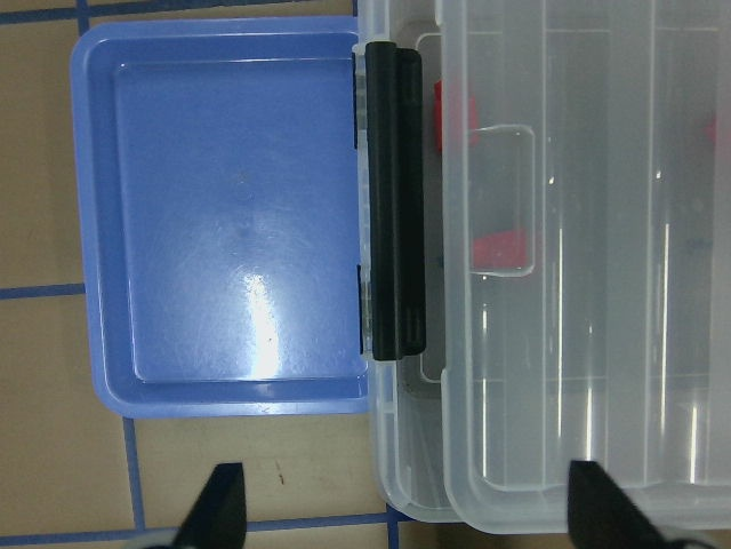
nearer item, point 8,275 vs point 376,33 - Point 376,33.
point 290,349 to point 8,275 straight line - 26.2 centimetres.
further back: point 543,522 or point 163,50 - Point 163,50.
point 166,311 z-depth - 47.7 centimetres.
depth at point 380,403 - 31.4 centimetres.
viewer distance to point 290,349 - 48.1 centimetres.
dist point 163,50 to point 543,522 - 45.1 centimetres.
